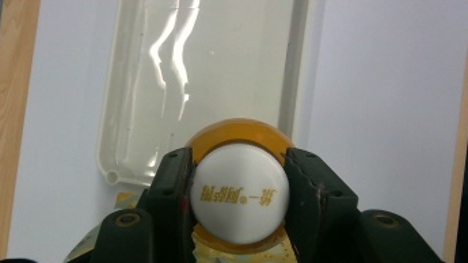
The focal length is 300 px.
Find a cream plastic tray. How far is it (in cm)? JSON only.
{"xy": [200, 64], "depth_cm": 33.9}
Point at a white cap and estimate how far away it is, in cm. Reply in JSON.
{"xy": [240, 187], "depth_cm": 9.3}
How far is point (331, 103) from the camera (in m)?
0.32
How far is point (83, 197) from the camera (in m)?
0.36
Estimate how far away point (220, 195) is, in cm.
9.3
